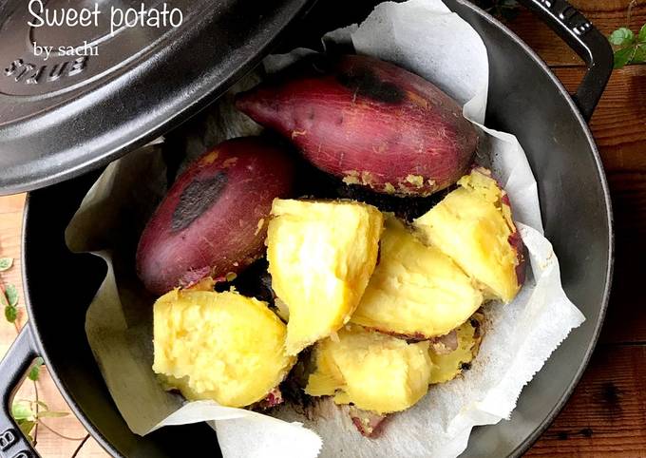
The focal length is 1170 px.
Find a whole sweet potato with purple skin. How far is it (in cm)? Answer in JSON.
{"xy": [368, 124], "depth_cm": 53.4}
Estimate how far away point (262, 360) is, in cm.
52.5
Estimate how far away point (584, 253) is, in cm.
52.6
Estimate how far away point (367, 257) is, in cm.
51.6
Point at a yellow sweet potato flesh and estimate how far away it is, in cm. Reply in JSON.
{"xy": [320, 263], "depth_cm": 50.9}
